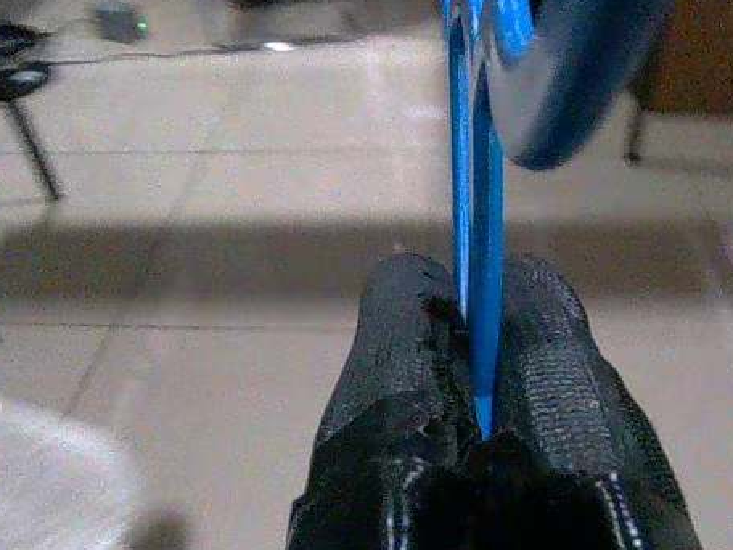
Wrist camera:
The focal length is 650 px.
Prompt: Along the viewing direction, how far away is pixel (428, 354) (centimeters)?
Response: 6.6

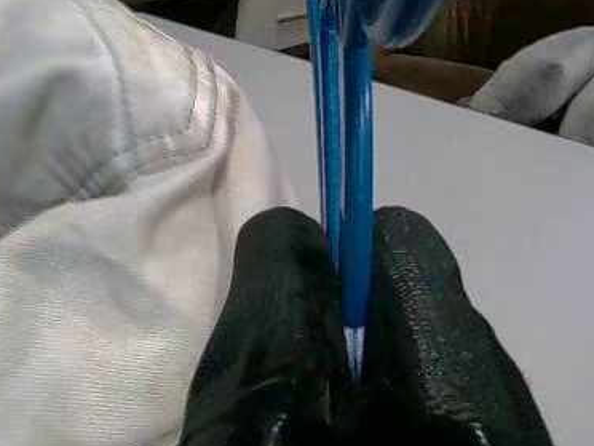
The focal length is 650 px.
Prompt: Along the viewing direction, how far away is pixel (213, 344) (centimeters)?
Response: 7.1

